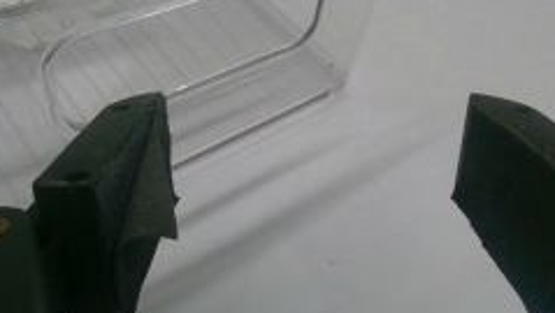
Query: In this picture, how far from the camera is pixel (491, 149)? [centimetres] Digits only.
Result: 9.5
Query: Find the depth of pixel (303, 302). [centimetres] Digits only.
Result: 15.0
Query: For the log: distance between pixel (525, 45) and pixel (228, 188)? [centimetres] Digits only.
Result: 18.2
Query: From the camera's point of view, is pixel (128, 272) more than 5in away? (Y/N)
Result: N
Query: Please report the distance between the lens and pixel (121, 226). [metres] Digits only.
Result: 0.084
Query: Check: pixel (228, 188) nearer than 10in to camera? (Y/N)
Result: Y
